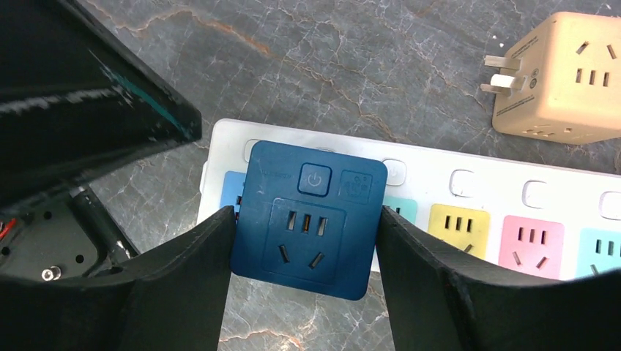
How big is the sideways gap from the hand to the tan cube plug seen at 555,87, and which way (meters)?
0.126 to the right
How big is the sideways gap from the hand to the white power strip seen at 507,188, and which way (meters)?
0.117 to the right
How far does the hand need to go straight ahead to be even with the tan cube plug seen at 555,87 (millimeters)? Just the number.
54
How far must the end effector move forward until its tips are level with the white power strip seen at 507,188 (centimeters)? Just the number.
2.8
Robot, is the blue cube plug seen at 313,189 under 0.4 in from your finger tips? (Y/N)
N
